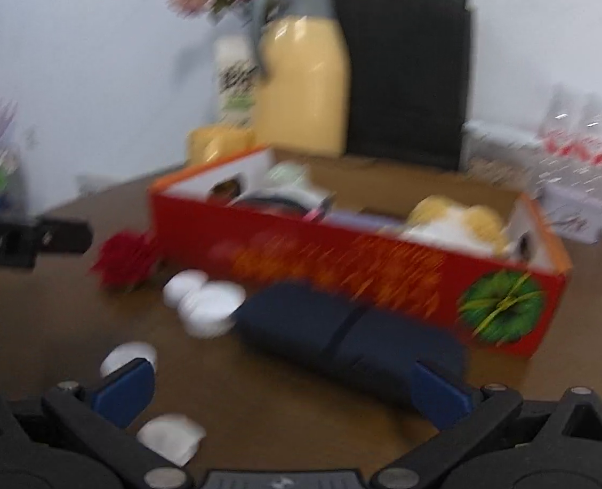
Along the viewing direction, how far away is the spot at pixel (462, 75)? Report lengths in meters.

0.516 m, roughly.

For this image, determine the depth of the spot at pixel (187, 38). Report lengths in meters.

Around 0.860 m.

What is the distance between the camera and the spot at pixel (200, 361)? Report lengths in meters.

The depth is 0.231 m.

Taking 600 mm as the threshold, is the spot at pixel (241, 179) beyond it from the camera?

no

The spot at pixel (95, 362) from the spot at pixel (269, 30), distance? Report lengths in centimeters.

I get 48.5 cm.

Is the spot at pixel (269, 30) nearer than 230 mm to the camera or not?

no

